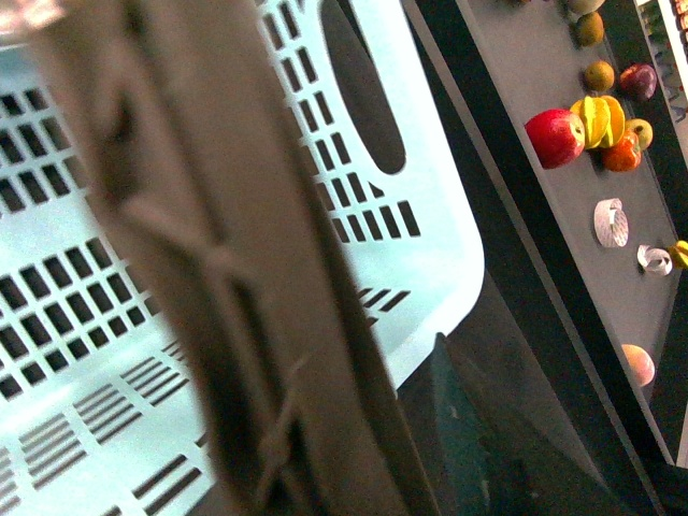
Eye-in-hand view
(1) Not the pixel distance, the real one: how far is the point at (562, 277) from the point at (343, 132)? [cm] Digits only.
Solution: 53.5
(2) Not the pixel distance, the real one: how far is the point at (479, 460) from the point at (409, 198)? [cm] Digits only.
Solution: 20.8
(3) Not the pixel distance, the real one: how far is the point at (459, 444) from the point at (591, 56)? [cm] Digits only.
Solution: 114.1
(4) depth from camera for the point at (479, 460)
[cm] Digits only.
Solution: 7.2
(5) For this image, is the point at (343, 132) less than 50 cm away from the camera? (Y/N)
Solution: Y
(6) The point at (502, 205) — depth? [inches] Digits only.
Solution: 21.0
